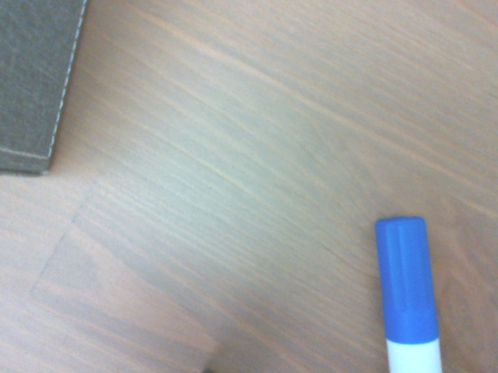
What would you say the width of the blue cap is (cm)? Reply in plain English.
Roughly 1.5 cm.
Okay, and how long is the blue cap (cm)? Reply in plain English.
It's 3.7 cm long.
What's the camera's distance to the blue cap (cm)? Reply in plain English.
The depth is 13.8 cm.
